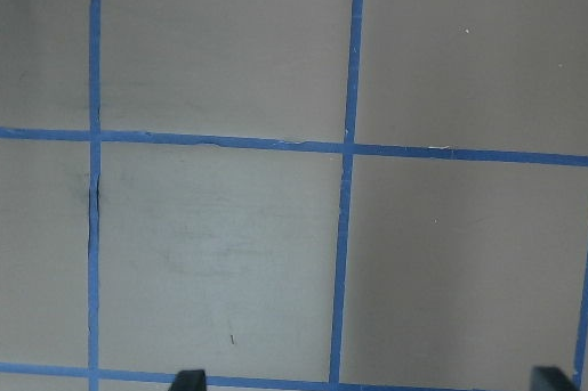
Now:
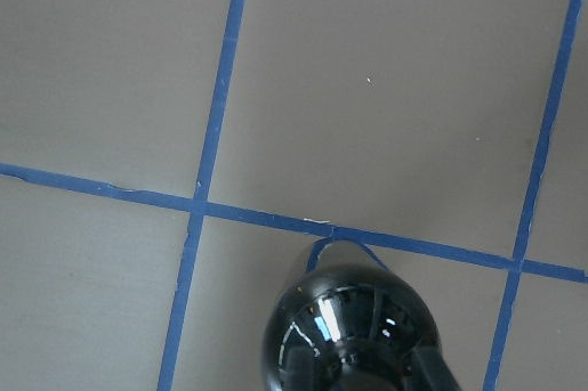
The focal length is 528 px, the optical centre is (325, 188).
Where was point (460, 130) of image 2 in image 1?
[545, 60]
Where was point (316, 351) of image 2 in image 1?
moved
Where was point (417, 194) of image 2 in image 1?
[516, 116]
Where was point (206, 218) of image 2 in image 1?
[355, 156]
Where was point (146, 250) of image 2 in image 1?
[314, 186]
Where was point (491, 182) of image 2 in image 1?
[575, 98]
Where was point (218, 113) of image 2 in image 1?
[354, 75]
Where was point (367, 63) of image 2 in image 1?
[464, 18]
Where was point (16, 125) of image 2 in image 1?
[208, 106]
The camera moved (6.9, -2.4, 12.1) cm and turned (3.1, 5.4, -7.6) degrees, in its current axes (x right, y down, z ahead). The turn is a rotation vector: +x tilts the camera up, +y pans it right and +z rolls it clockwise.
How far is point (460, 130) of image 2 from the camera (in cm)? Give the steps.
In image 1: (545, 60)
Lens distortion: small
Corrected for the turn = (545, 60) rotated by (-3.1, -5.4, 7.6) degrees = (499, 119)
Shift in x = 499 - 460 = 39 px
Pixels from centre = 499 - 325 = 174 px
Depth = (focal length * move right - pixels from centre * move ahead) / shift = (528 * 6.9 - 174 * 12.1) / 39 = (3643.2 - 2105.4) / 39 = 1537.8 / 39 = 39.4 cm
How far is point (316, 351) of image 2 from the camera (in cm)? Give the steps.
In image 1: it moved, so can't triangulate
Depth by eye: about 19.9 cm
